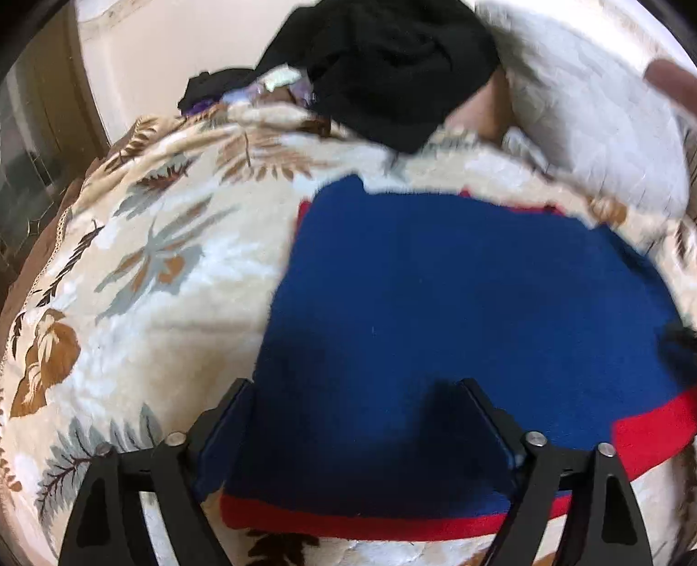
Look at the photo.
[request] How far from the camera would you say the spot at column 266, row 470 is, in centimetres?
[reply] 9.4 centimeters or so.
[request] What's the depth to the spot at column 124, row 348, in centimetres?
[reply] Around 14.3 centimeters.
[request] Say the depth of the leaf-patterned blanket at pixel column 162, row 264. I need it in centimetres. Not visible? Then just say "NOT_FOUND".
[reply] About 20.1 centimeters.
